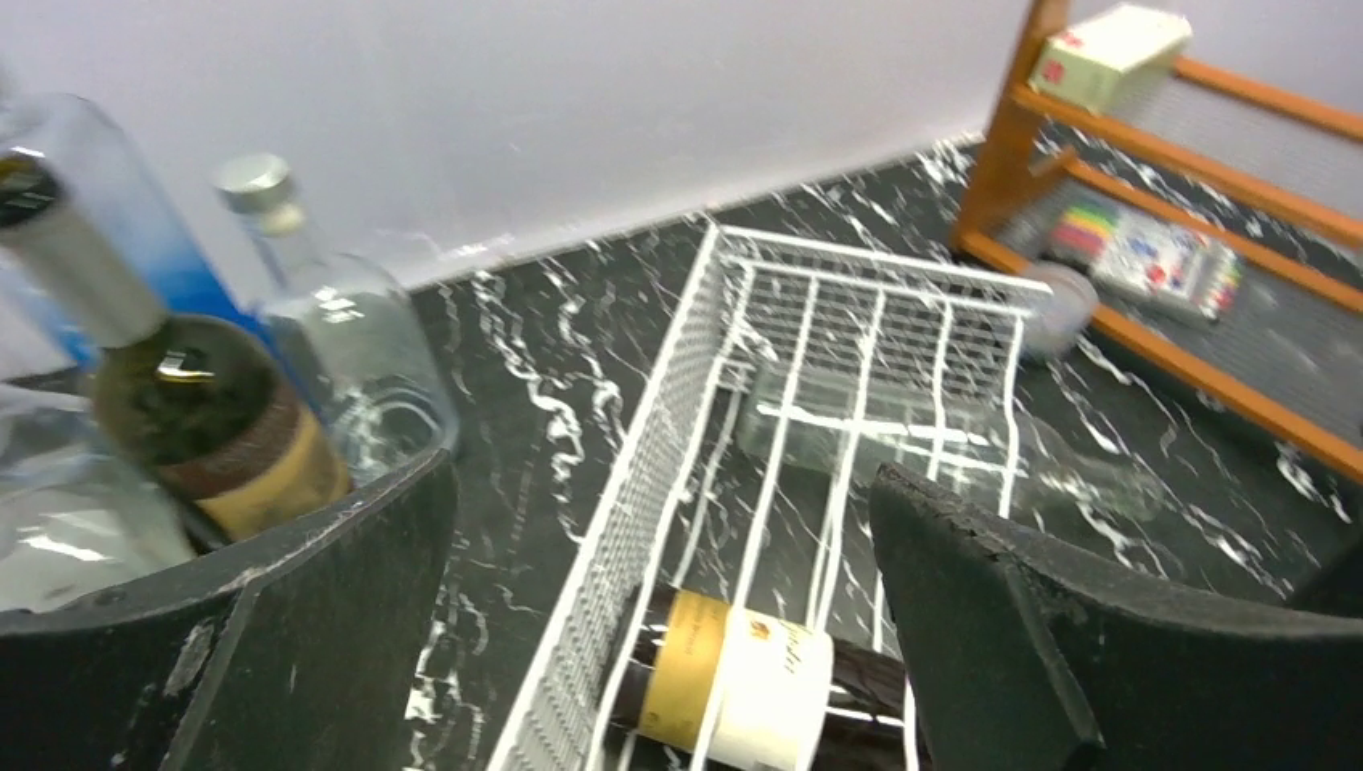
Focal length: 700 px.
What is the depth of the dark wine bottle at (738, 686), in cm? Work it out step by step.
True span ≈ 13.2 cm
Opposite edges: (631, 653), (903, 739)
Span in the image = √((903 - 631)² + (739 - 653)²) = 285 px
Depth = focal length · true span / span in the image = 700 · 13.2 / 285 = 32.4 cm
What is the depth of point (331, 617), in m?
0.10
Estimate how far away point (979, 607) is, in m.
0.10
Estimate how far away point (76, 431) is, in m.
0.30
